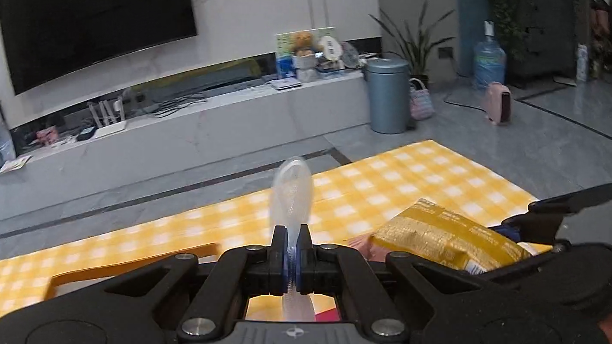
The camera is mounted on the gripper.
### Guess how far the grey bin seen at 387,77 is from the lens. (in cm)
164.6 cm

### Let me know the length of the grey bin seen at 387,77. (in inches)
16.6 in

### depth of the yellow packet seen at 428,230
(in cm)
18.9 cm

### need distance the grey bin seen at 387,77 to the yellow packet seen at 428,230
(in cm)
158.5 cm

